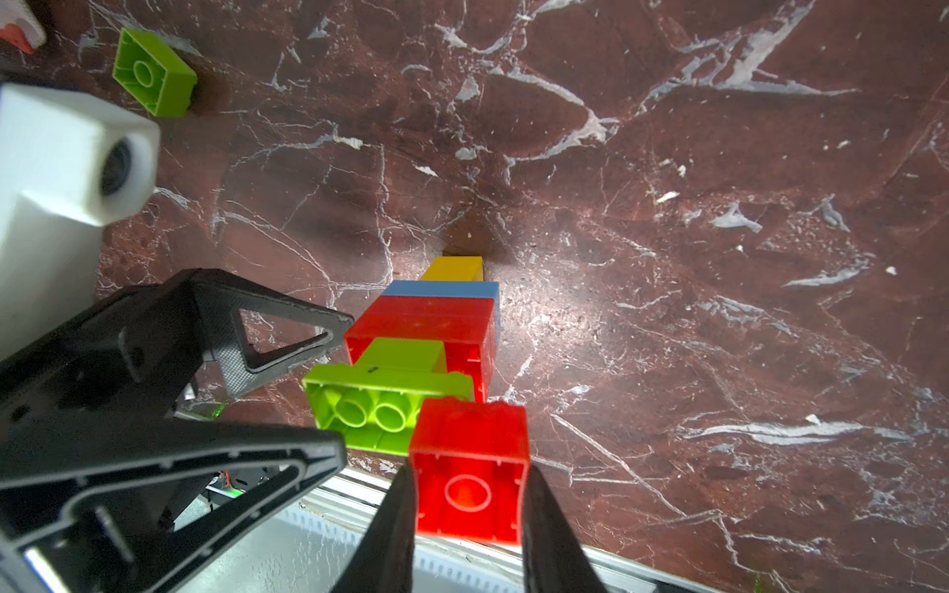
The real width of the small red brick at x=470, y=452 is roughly 3cm.
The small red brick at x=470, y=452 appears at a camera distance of 9cm.
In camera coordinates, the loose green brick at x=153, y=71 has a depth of 20cm.
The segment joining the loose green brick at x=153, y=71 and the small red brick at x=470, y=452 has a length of 28cm.
